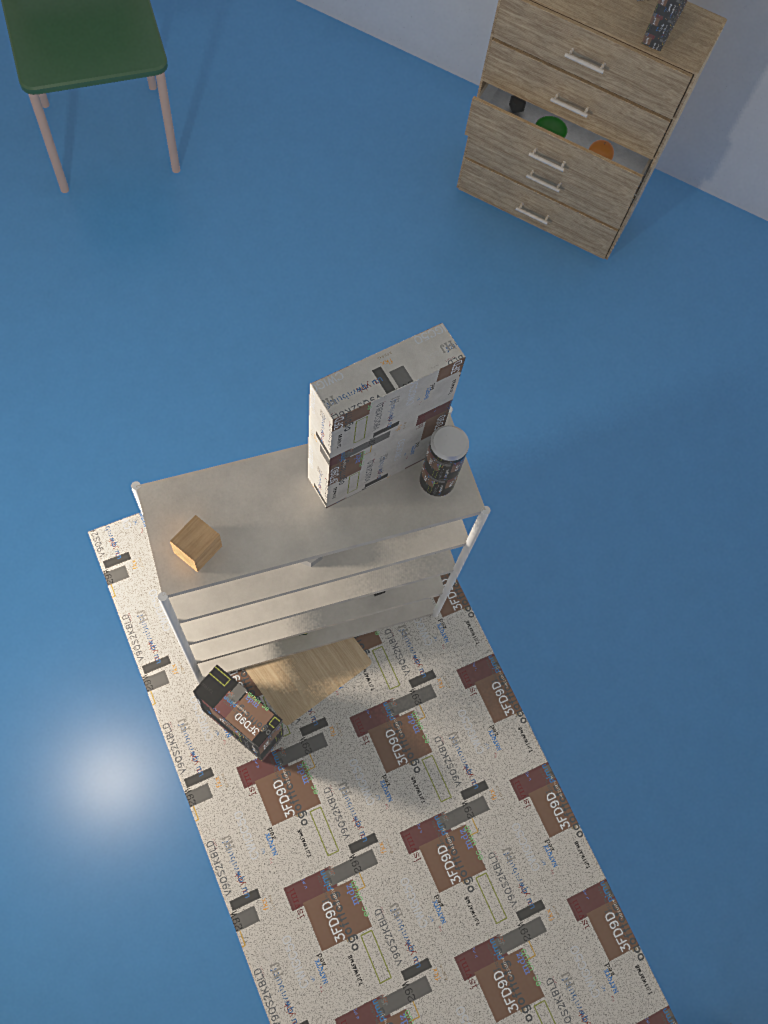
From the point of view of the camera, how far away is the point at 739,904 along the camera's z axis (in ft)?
8.504

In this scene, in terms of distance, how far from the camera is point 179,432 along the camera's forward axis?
2967mm

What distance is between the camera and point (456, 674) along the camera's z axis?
1890mm

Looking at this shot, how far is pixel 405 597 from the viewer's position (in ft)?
5.848

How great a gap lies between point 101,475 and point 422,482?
175.1cm

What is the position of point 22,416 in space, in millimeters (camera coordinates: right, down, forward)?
(-1105, -292, 2944)

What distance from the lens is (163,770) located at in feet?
8.518

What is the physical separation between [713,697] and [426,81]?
2.411 meters

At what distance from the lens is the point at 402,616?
1.911 metres

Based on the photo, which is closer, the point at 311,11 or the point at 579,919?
the point at 579,919

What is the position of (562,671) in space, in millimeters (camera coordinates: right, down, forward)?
(517, 462, 2789)

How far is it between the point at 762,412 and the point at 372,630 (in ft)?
6.169

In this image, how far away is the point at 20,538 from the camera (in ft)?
9.190

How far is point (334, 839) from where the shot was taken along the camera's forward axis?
175.8 centimetres

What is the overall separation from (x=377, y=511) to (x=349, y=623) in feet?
1.809

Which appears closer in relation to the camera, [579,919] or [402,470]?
[402,470]

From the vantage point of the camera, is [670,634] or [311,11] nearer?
[670,634]
